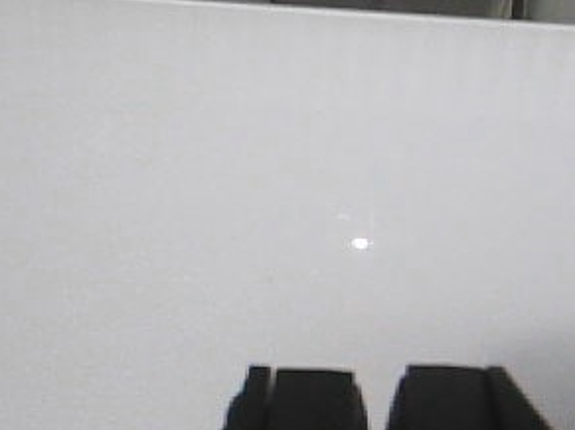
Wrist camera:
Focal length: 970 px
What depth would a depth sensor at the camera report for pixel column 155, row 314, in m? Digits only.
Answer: 0.510
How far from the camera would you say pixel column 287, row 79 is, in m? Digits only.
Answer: 0.736
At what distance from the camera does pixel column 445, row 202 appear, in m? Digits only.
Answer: 0.612
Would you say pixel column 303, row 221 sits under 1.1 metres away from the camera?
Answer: Yes
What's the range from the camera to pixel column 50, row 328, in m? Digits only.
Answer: 0.498
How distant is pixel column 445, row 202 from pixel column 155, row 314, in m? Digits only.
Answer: 0.205
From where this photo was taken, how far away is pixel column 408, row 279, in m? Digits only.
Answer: 0.545
